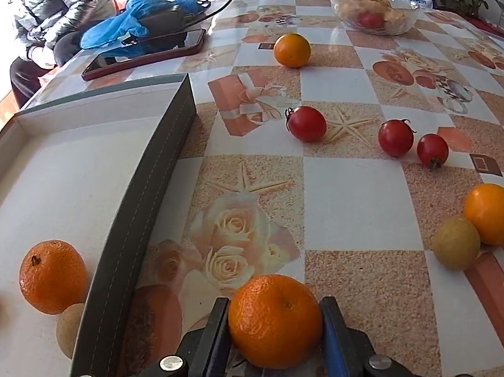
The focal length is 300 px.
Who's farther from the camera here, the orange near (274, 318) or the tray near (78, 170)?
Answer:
tray
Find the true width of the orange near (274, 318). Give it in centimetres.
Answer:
3.3
